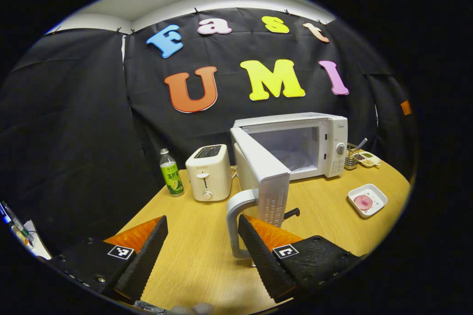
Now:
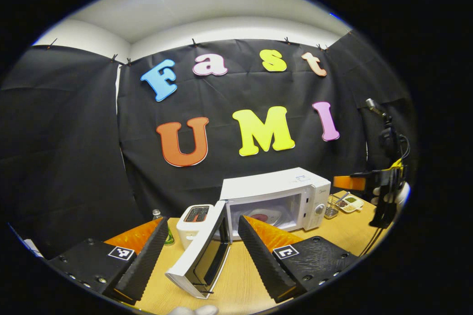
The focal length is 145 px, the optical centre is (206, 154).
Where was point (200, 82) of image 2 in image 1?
[205, 39]
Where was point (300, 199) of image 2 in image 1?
[318, 134]
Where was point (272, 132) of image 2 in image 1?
[281, 80]
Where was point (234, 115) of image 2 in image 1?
[241, 64]
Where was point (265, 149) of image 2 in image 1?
[276, 95]
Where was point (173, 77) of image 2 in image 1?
[178, 37]
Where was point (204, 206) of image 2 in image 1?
[216, 146]
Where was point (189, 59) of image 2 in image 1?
[193, 23]
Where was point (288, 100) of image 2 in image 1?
[294, 55]
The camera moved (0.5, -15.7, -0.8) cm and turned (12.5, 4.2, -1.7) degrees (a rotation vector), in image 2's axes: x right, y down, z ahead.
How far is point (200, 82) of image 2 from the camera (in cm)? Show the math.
Same point in image 1: (205, 39)
Lens distortion: too large to triangulate
Estimated depth ≈ 77.6 cm
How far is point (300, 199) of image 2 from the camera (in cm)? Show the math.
Same point in image 1: (318, 134)
Lens distortion: too large to triangulate
Estimated depth ≈ 39.7 cm
